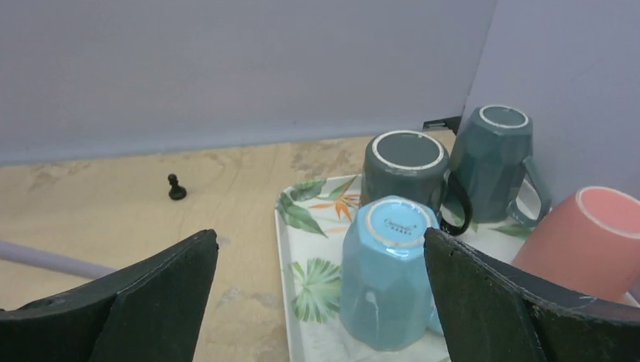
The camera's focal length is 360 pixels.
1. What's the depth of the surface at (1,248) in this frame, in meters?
It's 0.257 meters away.
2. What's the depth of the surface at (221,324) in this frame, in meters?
It's 0.318 meters away.
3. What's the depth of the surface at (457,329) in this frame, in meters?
It's 0.112 meters away.
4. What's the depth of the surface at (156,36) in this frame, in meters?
It's 0.453 meters away.
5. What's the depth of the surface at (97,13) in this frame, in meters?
It's 0.429 meters away.
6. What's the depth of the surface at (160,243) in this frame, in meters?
It's 0.388 meters away.
